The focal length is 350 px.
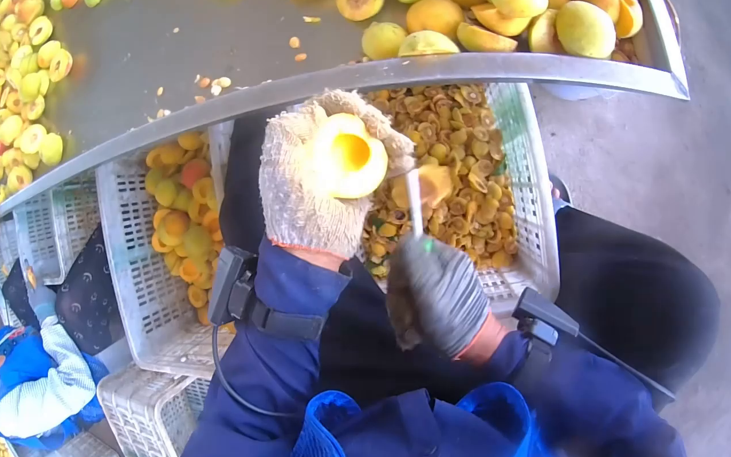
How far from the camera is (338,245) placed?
278 millimetres

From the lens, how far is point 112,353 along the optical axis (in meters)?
0.811

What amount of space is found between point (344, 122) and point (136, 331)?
0.748 meters

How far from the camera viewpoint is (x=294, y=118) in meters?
0.241

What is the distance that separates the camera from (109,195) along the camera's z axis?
0.650m

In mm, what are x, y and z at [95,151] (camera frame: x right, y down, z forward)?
(-386, -130, 396)

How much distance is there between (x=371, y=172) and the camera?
0.281 meters

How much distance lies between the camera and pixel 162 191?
0.709 meters

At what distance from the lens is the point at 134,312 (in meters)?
0.691

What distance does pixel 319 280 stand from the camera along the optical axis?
0.909 feet

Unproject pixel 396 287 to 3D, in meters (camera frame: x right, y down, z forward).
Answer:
(0.029, 0.053, 0.317)

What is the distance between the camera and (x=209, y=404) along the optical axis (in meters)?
0.299

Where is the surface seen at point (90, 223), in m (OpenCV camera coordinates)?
(-0.832, -0.046, 0.840)

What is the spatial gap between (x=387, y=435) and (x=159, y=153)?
0.760m

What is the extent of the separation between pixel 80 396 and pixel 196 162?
663mm

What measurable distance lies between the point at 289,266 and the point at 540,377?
0.243 meters

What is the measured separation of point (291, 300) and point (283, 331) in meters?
0.033
